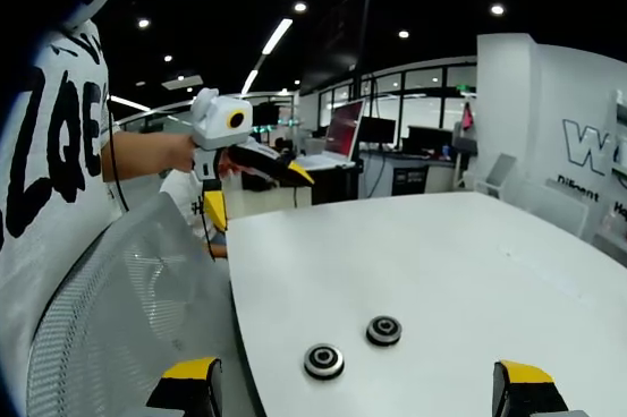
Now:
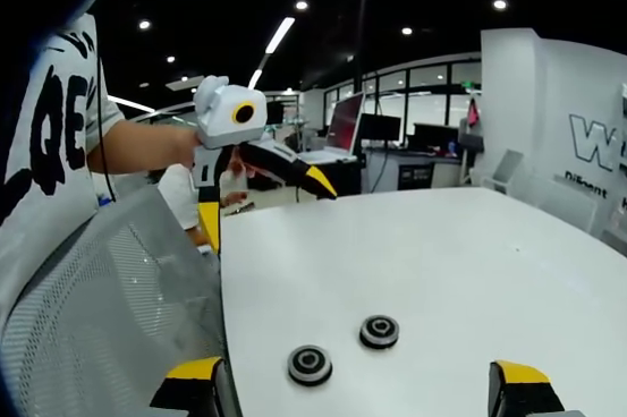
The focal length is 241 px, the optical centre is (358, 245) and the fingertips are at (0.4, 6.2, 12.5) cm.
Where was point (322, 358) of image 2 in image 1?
[335, 355]
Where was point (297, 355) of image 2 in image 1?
[313, 352]
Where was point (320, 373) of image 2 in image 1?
[333, 368]
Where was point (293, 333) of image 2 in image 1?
[305, 331]
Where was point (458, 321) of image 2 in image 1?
[454, 321]
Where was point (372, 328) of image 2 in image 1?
[378, 327]
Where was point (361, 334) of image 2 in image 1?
[367, 333]
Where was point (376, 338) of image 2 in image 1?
[382, 336]
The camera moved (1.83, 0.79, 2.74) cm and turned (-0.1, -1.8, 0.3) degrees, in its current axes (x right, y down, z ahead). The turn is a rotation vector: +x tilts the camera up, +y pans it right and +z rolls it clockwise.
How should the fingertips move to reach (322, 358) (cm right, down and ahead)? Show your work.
Match in image 1: (335, 355)
Lens distortion: too large to triangulate
Depth by eye ≈ 21.1 cm
Right of the camera ≈ -3.4 cm
Down from the camera ≈ 10.8 cm
Offset = (right, down, depth) − fingertips = (-3.4, 10.8, 21.1) − (0.4, 6.2, 12.5) = (-3.8, 4.6, 8.6) cm
Is that point where the fingertips would close? no
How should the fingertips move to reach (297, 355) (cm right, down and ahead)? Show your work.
Match in image 1: (313, 352)
Lens distortion: too large to triangulate
Depth by eye ≈ 21.1 cm
Right of the camera ≈ -5.9 cm
Down from the camera ≈ 10.6 cm
Offset = (right, down, depth) − fingertips = (-5.9, 10.6, 21.1) − (0.4, 6.2, 12.5) = (-6.3, 4.4, 8.6) cm
Is that point where the fingertips would close? no
